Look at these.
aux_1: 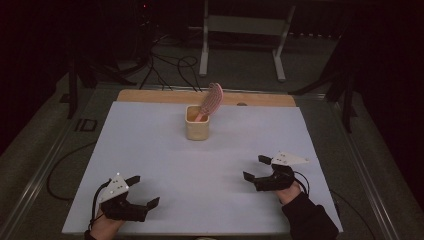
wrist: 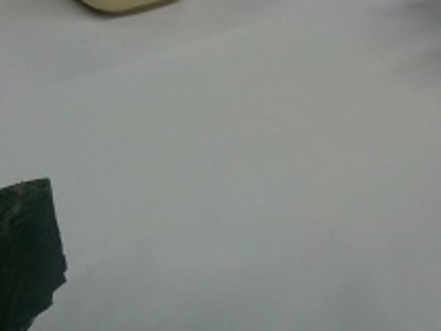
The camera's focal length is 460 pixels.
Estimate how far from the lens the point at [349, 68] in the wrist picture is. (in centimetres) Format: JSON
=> {"result_cm": 29.5}
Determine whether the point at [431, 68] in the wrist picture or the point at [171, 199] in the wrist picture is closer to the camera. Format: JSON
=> {"result": "point at [171, 199] in the wrist picture"}
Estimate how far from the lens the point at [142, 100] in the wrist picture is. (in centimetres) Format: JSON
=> {"result_cm": 24.6}
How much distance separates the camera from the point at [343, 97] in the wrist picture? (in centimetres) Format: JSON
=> {"result_cm": 27.0}
